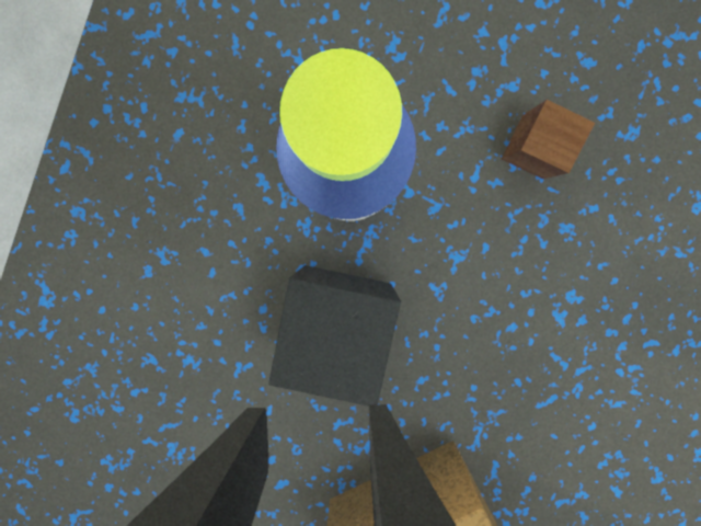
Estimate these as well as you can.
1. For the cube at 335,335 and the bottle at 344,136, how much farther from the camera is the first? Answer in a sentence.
Along the viewing axis, the cube at 335,335 lies beyond the bottle at 344,136 by 3.9 in.
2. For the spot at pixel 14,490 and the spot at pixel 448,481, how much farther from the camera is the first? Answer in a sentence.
Along the viewing axis, the spot at pixel 14,490 lies beyond the spot at pixel 448,481 by 1.7 in.
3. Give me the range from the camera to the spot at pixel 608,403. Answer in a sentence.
From the viewpoint of this photo, the spot at pixel 608,403 is 9.9 in away.
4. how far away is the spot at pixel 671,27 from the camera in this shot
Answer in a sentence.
The spot at pixel 671,27 lies at roughly 8.9 in from the camera.
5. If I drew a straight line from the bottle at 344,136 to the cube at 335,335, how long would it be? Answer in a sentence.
The vector from the bottle at 344,136 to the cube at 335,335 has a length of 4.7 in.
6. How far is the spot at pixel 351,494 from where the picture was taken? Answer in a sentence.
In this image, the depth of the spot at pixel 351,494 is roughly 10.0 in.
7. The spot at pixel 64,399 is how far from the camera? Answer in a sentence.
Looking through the camera, the spot at pixel 64,399 is about 10.2 in away.
